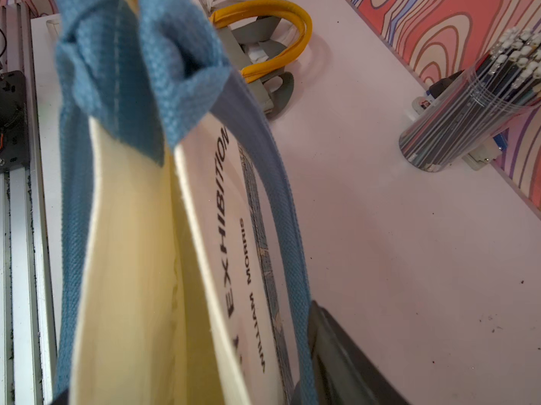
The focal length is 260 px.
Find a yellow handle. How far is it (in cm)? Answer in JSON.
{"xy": [268, 7], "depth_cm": 50.1}
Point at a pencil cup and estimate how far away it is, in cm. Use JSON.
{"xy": [466, 115], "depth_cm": 33.4}
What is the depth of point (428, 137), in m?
0.390
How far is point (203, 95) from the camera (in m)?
0.061
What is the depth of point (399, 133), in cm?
45.6
